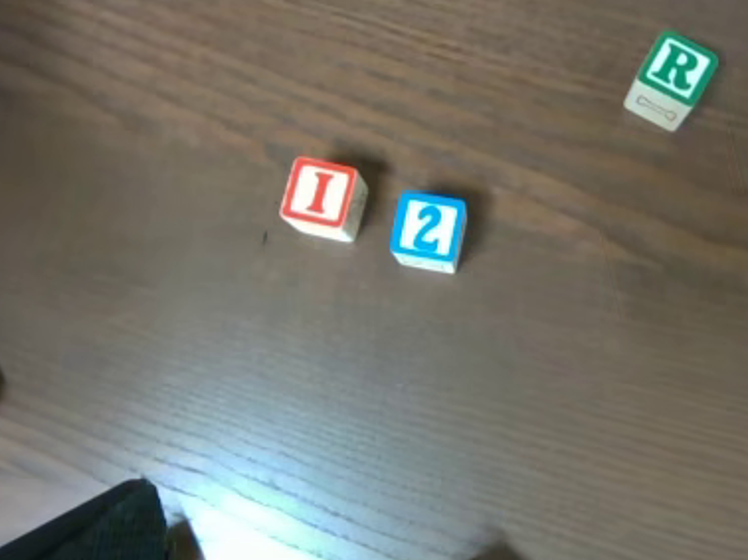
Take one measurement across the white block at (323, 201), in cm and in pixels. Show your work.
True size ≈ 3.3 cm
Edges: (316, 233), (333, 164)
Size in pixels = √((333 - 316)² + (233 - 164)²) = 71 px
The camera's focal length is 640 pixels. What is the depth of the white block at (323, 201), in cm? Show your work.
Distance from the camera = focal length · true size / size in pixels = 640 · 3.3 / 71 = 29.7 cm
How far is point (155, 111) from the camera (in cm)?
33.5
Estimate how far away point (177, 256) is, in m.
0.324
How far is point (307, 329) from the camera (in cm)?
31.7
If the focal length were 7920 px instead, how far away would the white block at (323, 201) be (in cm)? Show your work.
Distance from the camera = focal length · true size / size in pixels = 7920 · 3.3 / 71 = 368.1 cm
